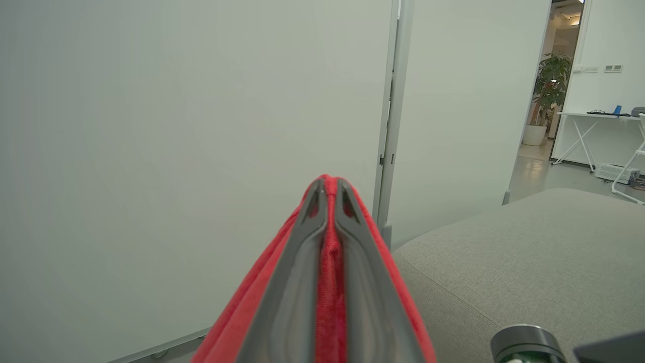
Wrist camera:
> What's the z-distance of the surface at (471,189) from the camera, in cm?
114.8cm
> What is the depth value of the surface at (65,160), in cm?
39.8cm
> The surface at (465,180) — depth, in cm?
109.8cm
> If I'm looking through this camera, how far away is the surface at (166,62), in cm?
43.4cm
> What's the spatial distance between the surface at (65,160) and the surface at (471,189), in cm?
136.5cm
